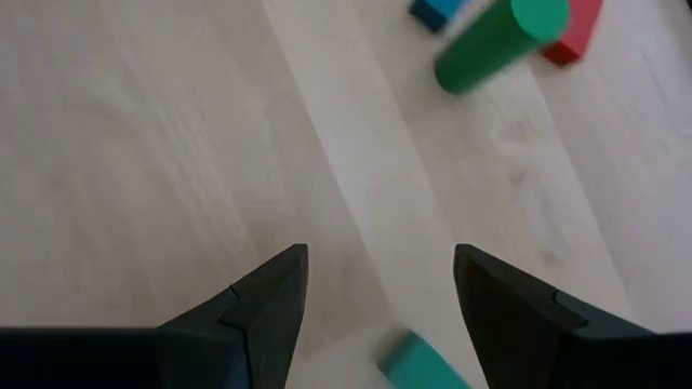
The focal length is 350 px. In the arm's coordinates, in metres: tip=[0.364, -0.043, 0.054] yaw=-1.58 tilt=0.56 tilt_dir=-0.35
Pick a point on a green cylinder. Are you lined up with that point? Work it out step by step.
Green cylinder: at (498, 43)
Going straight down, the gripper lands at: (345, 254)
Error right in the picture ~ 0.057 m
Error up in the picture ~ 0.090 m
Picture right, in the arm's axes = (cos(yaw), sin(yaw)) = (cos(-1.58), sin(-1.58)) = (-0.009, -1.000)
Picture up, in the arm's axes = (-sin(yaw), cos(yaw)) = (1.000, -0.009)
Move = error right * picture right + error up * picture up = 0.057 * (-0.009, -1.000) + 0.090 * (1.000, -0.009) = (0.089, -0.058) m
Target = tip + move = (0.364, -0.043) + (0.089, -0.058) = (0.453, -0.101) m
Length of the move = sqrt(0.089**2 + (-0.058)**2) = 0.106 m
Lined up (within 0.02 m)? 0.106 >= 0.02, so no
